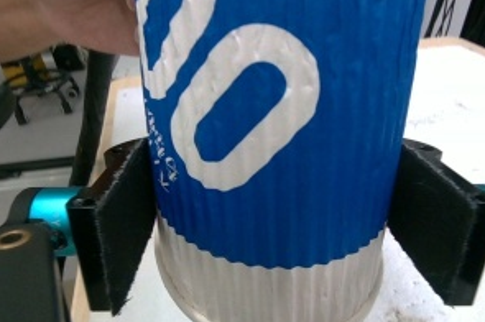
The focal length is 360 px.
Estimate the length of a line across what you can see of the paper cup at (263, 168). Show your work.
Actual span ≈ 6.0 cm
Edges: (153, 168), (395, 168)
Span in the image = 395 − 153 = 242 px
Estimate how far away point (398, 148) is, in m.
0.090
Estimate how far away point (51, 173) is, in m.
1.417
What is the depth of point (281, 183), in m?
0.076
